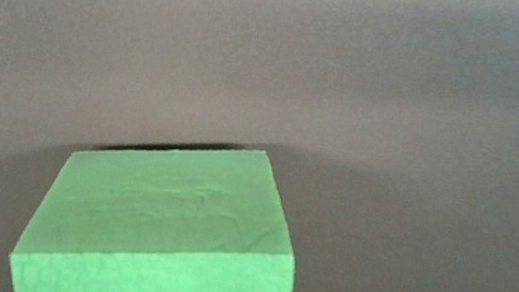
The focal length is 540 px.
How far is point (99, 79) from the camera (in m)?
0.168
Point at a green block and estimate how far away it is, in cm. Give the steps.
Pixel: (153, 256)
Edges: (16, 289), (291, 289)
Size in the image = 291 - 16 = 275 px
Actual size ≈ 5.9 cm
Distance = focal length × actual size / size in the image = 540 × 5.9 / 275 = 11.6 cm
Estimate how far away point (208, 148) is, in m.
0.175
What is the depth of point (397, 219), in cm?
18.3
